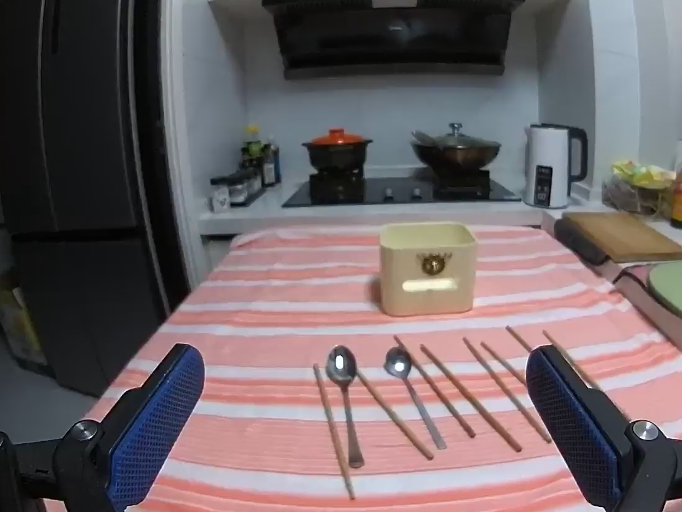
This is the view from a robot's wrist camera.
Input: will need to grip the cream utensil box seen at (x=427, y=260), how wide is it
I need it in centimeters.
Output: My estimate is 16.0 centimeters.
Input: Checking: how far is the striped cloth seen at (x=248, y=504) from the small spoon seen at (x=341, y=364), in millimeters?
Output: That's roughly 238 millimeters.
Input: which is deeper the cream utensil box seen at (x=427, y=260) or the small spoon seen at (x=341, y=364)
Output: The cream utensil box, I'd say.
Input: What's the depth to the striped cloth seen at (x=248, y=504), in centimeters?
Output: Depth: 29.6 centimeters.
